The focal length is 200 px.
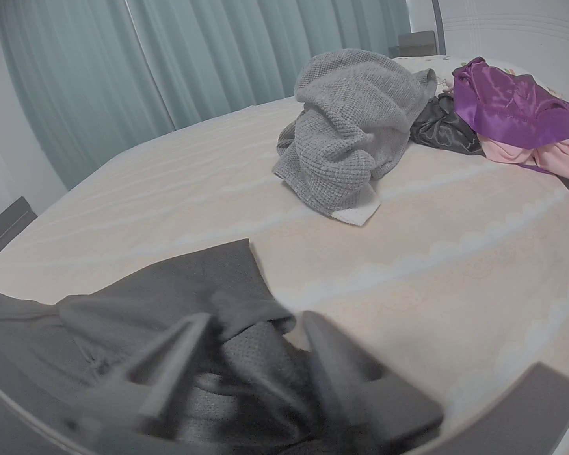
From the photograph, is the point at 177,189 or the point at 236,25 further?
the point at 236,25

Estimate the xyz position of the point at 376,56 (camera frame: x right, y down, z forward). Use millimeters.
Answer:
(120, -200, 191)

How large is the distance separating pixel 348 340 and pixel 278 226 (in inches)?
4.33

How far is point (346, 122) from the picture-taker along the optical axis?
0.144 meters

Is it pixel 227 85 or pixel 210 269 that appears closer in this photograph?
pixel 210 269

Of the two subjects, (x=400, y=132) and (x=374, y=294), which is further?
(x=400, y=132)

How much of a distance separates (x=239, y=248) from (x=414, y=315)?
10.4 cm

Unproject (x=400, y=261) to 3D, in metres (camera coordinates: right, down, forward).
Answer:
(0.073, 0.022, 0.121)

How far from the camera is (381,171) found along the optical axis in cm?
19.3

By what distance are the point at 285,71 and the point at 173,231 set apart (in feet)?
4.103

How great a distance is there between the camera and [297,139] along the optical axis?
162mm

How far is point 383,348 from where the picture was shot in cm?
8.7

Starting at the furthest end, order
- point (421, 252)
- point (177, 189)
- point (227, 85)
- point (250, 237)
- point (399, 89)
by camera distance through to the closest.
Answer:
1. point (227, 85)
2. point (177, 189)
3. point (399, 89)
4. point (250, 237)
5. point (421, 252)

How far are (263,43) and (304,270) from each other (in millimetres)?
1324

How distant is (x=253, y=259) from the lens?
117 millimetres

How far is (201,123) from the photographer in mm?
871

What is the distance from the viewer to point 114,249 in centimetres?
18.5

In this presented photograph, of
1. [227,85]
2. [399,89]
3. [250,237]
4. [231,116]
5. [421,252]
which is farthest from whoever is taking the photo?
[227,85]

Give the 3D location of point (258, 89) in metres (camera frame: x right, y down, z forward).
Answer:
(-0.134, -0.838, 1.075)

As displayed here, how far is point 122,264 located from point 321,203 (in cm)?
19.6

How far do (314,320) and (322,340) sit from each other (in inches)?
0.47

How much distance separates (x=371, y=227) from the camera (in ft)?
0.485

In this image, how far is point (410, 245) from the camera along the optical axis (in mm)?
129
